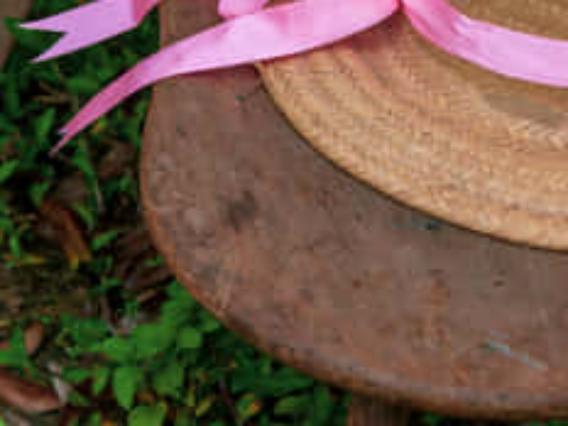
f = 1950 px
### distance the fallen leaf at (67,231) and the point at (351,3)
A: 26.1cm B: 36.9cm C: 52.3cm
C: 52.3cm

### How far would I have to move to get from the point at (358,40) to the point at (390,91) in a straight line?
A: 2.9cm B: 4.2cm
B: 4.2cm

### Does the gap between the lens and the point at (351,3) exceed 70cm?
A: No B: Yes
B: Yes

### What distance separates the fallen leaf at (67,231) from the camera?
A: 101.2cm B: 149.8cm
B: 149.8cm

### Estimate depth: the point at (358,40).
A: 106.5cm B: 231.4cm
A: 106.5cm

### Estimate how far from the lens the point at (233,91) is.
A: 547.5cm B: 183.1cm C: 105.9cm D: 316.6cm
C: 105.9cm

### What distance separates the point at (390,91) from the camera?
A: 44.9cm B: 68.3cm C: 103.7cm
C: 103.7cm

